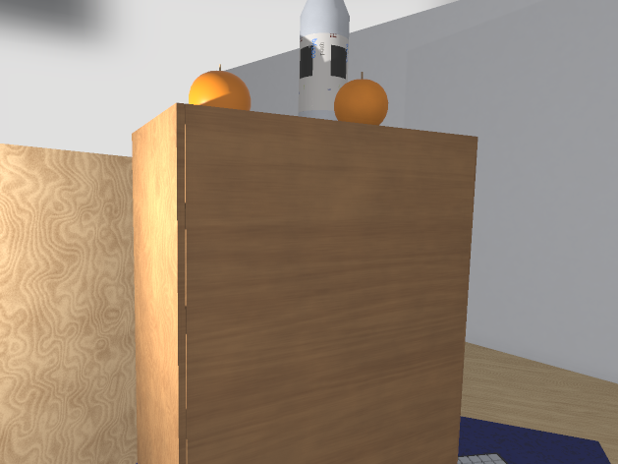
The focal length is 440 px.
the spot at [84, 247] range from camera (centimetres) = 89.0
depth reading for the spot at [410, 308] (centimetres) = 57.1
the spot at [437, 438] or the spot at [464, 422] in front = spot at [437, 438]
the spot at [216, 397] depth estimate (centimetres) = 45.0
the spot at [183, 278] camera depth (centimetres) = 42.5
